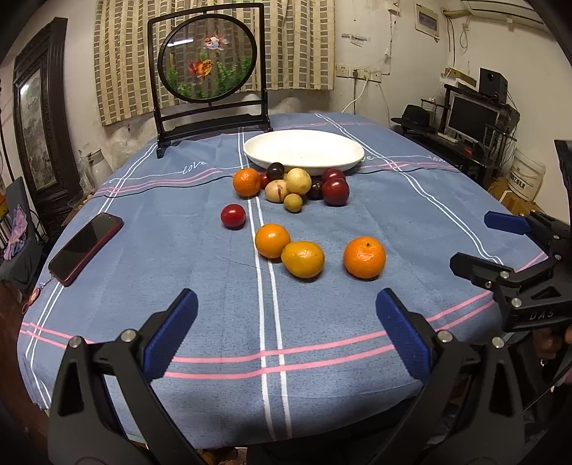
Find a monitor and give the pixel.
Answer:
(472, 118)

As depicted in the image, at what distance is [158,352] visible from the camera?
0.205 ft

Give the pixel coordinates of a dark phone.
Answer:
(86,245)

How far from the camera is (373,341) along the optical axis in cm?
14.7

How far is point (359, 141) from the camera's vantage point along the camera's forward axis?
21.41 inches

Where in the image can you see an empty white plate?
(304, 152)

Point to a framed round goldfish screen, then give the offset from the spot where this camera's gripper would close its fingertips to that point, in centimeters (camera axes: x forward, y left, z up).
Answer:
(209, 76), offset (38.1, 22.7, 47.9)

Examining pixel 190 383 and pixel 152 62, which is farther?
pixel 152 62

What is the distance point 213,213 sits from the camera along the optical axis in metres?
0.31

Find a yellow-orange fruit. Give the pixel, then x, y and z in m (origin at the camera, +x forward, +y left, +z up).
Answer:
[302,259], at (0.202, -0.016, -0.030)

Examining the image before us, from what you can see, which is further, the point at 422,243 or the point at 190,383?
the point at 422,243

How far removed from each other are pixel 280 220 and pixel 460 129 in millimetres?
1657

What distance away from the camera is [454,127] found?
114.4 centimetres

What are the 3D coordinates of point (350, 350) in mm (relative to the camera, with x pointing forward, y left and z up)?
(144, -49, -94)

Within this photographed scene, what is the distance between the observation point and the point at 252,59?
0.51 metres

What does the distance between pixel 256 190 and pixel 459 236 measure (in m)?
0.32

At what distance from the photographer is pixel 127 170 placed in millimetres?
444

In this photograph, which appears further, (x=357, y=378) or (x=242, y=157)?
(x=242, y=157)

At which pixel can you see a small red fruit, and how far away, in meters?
[233, 216], 0.273 meters

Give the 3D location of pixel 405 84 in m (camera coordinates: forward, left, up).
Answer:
(1.172, -0.870, 1.030)

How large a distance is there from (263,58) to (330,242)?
600mm

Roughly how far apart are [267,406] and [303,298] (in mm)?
104

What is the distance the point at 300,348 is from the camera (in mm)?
146
